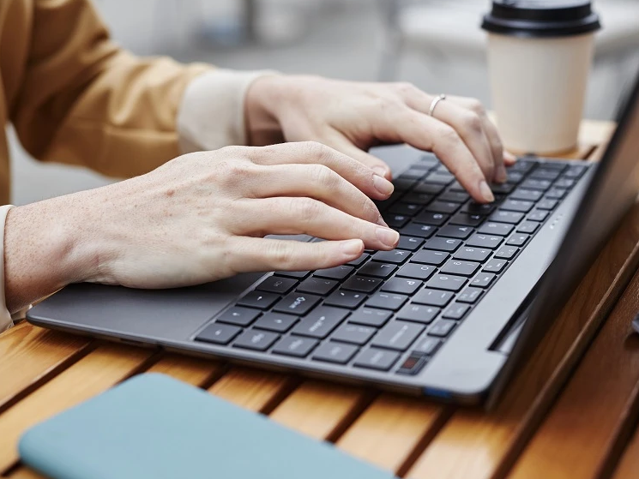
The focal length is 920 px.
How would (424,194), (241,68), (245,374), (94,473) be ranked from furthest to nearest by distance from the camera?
(241,68), (424,194), (245,374), (94,473)

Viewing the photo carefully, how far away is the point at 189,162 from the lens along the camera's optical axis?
2.24 ft

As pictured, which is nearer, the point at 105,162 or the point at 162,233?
the point at 162,233

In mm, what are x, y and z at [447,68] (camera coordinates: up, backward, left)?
(676, -3596, -503)

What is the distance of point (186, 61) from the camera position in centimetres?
384

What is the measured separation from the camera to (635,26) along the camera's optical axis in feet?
7.23

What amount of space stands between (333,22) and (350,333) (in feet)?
13.5

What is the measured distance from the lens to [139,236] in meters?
0.63

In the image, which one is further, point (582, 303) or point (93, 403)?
point (582, 303)

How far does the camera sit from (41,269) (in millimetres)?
637

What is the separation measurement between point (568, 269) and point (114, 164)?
697mm

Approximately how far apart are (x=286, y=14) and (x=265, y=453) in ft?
14.4

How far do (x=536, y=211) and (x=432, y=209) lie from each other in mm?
82

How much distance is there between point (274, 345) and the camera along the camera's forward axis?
0.54 m

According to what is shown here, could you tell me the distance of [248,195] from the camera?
2.13ft

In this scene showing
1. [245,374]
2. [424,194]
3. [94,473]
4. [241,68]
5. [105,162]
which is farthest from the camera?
[241,68]

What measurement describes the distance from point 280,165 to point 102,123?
47 cm

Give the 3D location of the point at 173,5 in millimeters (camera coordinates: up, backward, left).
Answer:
(1184, -4649, 737)

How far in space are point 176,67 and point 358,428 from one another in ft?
2.18

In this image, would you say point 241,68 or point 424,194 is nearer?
point 424,194

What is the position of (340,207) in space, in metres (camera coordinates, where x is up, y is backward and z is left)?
(0.02, -0.65, -0.01)

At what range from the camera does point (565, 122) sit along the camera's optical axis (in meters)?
0.95

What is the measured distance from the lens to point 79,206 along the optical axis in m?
0.67
